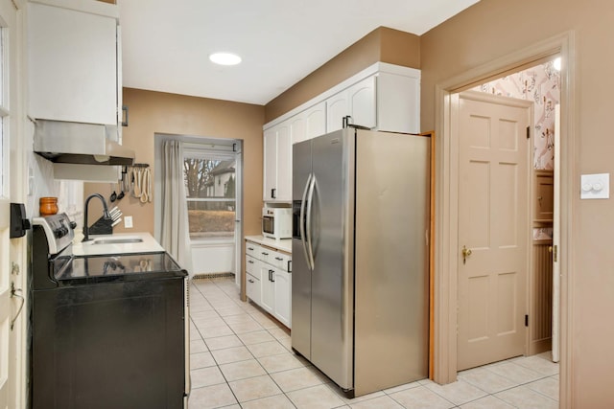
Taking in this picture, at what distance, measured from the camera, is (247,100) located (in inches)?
184

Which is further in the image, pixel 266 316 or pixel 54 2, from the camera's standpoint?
pixel 266 316

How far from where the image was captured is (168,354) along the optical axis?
1.86 m

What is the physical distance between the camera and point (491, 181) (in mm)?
2979

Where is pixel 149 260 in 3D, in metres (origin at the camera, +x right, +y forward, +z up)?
(-0.92, 2.22, -0.32)

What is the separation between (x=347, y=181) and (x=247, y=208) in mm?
2574

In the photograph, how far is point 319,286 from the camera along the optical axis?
2.73 m

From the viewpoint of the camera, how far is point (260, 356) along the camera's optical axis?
3160mm

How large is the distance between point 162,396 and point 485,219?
2.50 metres

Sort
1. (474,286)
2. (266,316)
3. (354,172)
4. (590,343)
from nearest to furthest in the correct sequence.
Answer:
(590,343)
(354,172)
(474,286)
(266,316)

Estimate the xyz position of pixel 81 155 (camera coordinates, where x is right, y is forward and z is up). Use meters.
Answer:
(-1.43, 2.42, 0.31)

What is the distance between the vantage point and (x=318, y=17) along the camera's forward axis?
261 cm

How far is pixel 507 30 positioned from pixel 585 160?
2.94 feet

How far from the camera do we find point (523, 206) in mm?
3127

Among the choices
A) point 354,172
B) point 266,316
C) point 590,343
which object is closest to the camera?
point 590,343

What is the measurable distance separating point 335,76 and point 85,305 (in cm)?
254

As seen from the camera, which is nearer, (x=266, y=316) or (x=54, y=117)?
(x=54, y=117)

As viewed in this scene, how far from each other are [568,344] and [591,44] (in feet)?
4.67

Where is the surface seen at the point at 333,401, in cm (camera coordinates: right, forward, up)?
(17, 245, -127)

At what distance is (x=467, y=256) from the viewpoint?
9.39 ft

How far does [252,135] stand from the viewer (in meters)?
4.84

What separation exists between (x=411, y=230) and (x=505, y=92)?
1.50 metres
